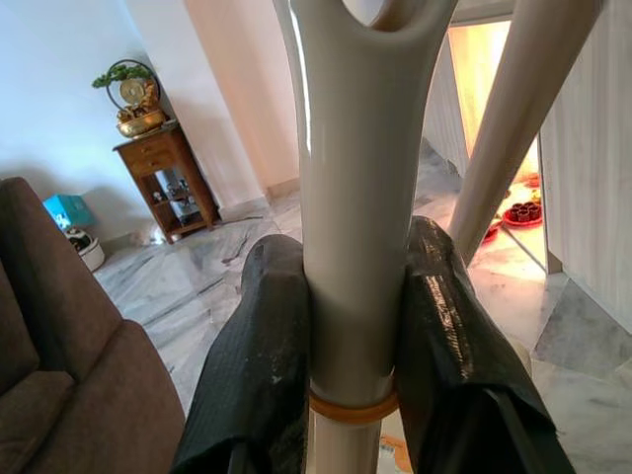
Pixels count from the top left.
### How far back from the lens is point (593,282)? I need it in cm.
97.9 centimeters

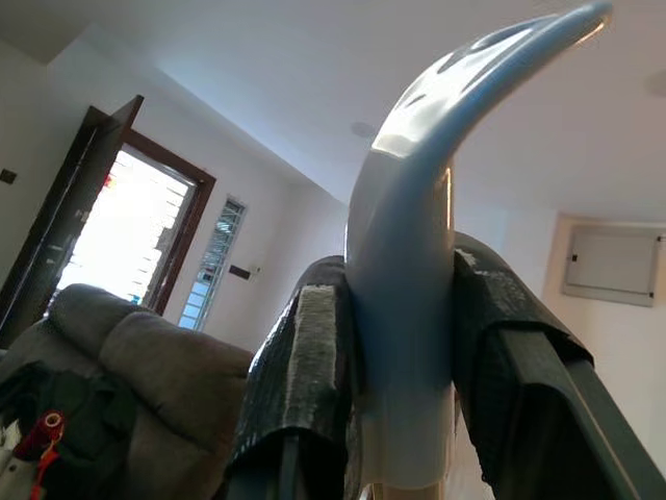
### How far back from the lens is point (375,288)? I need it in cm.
7.6 centimeters

